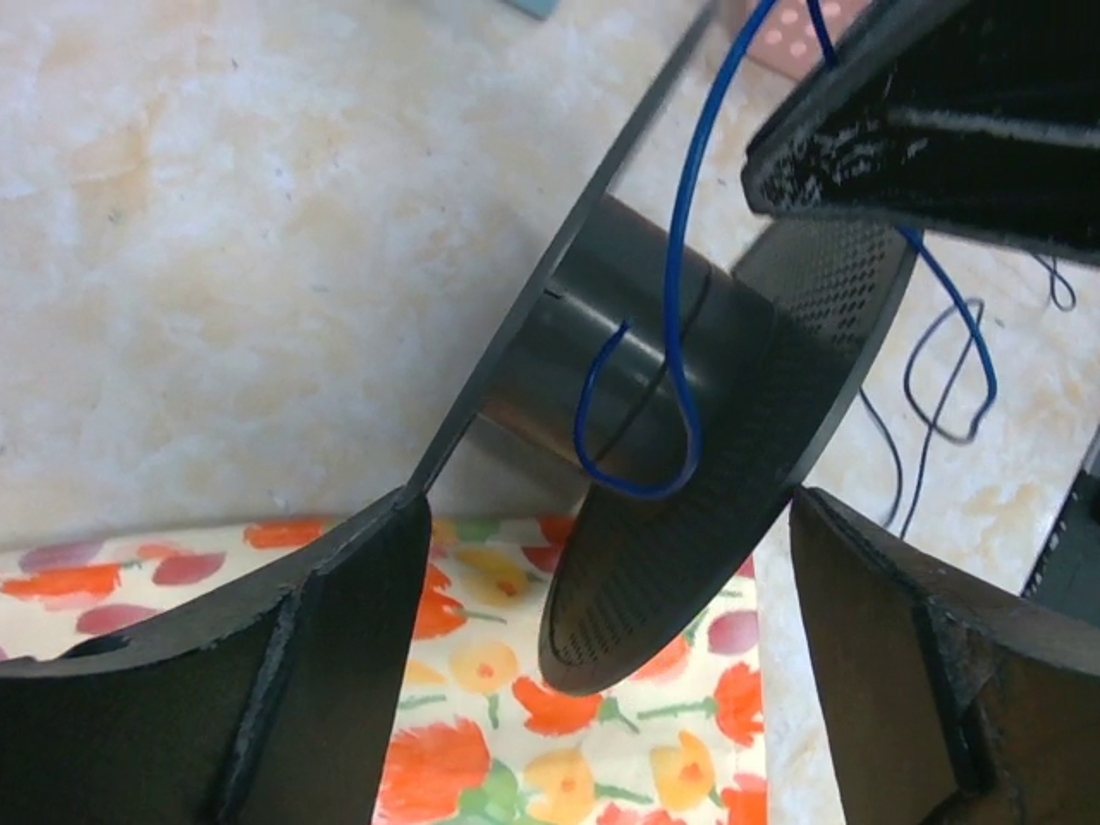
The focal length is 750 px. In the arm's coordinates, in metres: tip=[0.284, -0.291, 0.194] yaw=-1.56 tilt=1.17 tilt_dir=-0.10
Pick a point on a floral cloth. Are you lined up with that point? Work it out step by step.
Floral cloth: at (518, 755)
Going straight down, the gripper lands at: (504, 570)
Offset right in the image ~ 0.009 m
Offset up in the image ~ -0.069 m
Image right, in the arm's axes = (cos(yaw), sin(yaw)) = (cos(-1.56), sin(-1.56)) = (0.011, -1.000)
Image up, in the arm's axes = (-sin(yaw), cos(yaw)) = (1.000, 0.011)
Move = offset right * image right + offset up * image up = 0.009 * (0.011, -1.000) + (-0.069) * (1.000, 0.011) = (-0.069, -0.010) m
New position = tip + move = (0.284, -0.291) + (-0.069, -0.010) = (0.215, -0.301) m
Distance to move = sqrt((-0.069)**2 + (-0.010)**2) = 0.070 m
Lined up (within 0.02 m)? 0.070 >= 0.02, so no
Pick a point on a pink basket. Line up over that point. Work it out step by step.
Pink basket: at (786, 43)
Going straight down, the gripper lands at: (504, 570)
Offset right in the image ~ 0.136 m
Offset up in the image ~ 0.279 m
Image right, in the arm's axes = (cos(yaw), sin(yaw)) = (cos(-1.56), sin(-1.56)) = (0.011, -1.000)
Image up, in the arm's axes = (-sin(yaw), cos(yaw)) = (1.000, 0.011)
Move = offset right * image right + offset up * image up = 0.136 * (0.011, -1.000) + 0.279 * (1.000, 0.011) = (0.280, -0.133) m
New position = tip + move = (0.284, -0.291) + (0.280, -0.133) = (0.564, -0.424) m
Distance to move = sqrt(0.280**2 + (-0.133)**2) = 0.310 m
Lined up before the move (within 0.02 m)? 0.310 >= 0.02, so no
